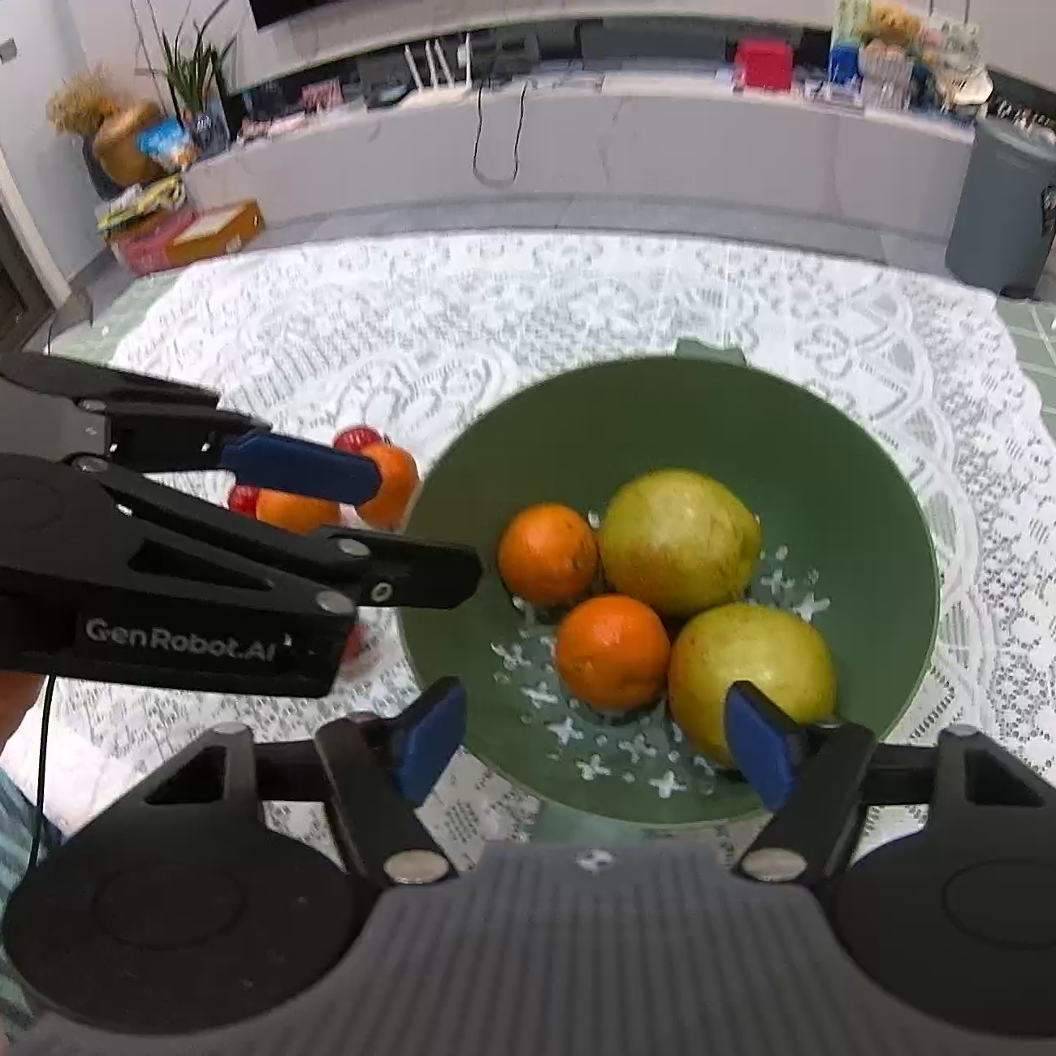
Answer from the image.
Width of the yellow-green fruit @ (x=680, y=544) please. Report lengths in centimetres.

~6.7 cm

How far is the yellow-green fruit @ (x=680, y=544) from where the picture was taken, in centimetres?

~23.4 cm

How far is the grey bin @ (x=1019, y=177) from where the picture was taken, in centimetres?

~85.0 cm

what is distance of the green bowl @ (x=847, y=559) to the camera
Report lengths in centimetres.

~24.7 cm

